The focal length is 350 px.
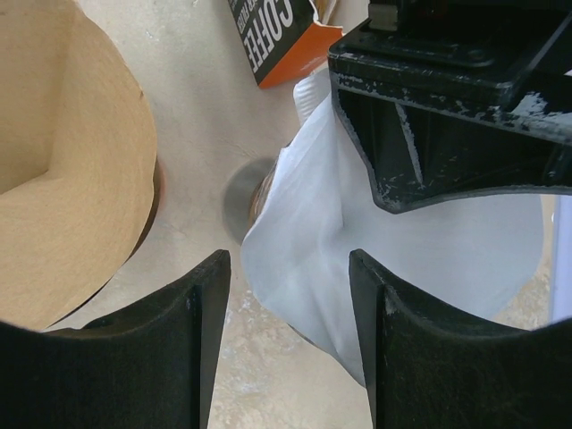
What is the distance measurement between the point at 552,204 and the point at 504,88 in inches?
18.36

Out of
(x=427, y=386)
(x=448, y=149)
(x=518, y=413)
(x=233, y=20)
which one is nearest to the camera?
(x=518, y=413)

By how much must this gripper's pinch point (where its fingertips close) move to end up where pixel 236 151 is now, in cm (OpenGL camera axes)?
(-4.8, 7.6, -16.1)

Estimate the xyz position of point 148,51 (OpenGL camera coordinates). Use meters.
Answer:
(-0.116, 0.136, -0.281)

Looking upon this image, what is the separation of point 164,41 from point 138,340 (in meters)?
0.29

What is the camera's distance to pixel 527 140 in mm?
89

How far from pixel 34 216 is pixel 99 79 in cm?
6.1

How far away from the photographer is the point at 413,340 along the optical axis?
0.235 feet

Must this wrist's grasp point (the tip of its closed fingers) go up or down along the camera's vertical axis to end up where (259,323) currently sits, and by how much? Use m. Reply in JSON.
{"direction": "down", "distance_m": 0.083}

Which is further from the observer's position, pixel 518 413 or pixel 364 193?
pixel 364 193

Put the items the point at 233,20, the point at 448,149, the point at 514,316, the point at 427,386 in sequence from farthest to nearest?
the point at 514,316
the point at 233,20
the point at 448,149
the point at 427,386

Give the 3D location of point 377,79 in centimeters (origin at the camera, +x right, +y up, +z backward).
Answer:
(2.2, 3.6, -9.1)

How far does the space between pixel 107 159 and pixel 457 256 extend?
13.9 centimetres

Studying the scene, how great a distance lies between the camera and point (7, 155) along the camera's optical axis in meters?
0.14

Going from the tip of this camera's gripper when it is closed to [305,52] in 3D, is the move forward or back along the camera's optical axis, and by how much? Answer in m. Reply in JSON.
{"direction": "forward", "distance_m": 0.078}

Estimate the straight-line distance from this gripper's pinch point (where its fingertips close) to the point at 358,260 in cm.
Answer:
3.3

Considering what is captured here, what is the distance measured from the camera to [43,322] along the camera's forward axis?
0.09m

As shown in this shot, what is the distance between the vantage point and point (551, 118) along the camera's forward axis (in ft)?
0.23

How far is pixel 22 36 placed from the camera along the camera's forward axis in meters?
0.09

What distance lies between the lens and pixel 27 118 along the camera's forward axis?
0.12m

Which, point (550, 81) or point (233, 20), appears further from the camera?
point (233, 20)

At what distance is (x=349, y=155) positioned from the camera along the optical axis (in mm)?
134

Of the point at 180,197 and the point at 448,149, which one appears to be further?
the point at 180,197

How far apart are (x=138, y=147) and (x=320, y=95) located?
0.199 feet

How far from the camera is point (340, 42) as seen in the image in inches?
3.88

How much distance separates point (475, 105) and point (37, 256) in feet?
0.41

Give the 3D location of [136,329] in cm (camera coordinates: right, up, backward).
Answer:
(-3.0, -2.1, -6.7)
